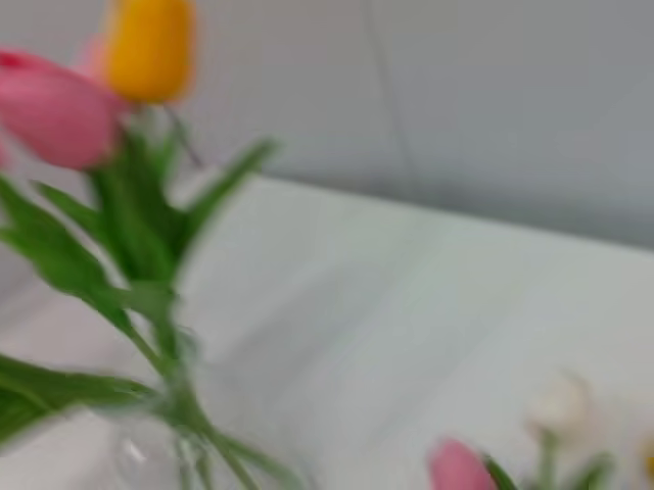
Pixel 160,328 lies at roughly 27.8 centimeters from the camera.
Pixel 513,58 lies at roughly 51.5 centimeters from the camera.
Pixel 642,120 lies at roughly 47.7 centimeters from the camera.
Pixel 51,304 lies at roughly 71.1 centimeters from the camera.
Pixel 262,87 lies at roughly 75.2 centimeters from the camera.
Pixel 449,337 lies at roughly 45.4 centimeters from the camera.
From the lens, pixel 343,186 is about 76.2 centimeters away.
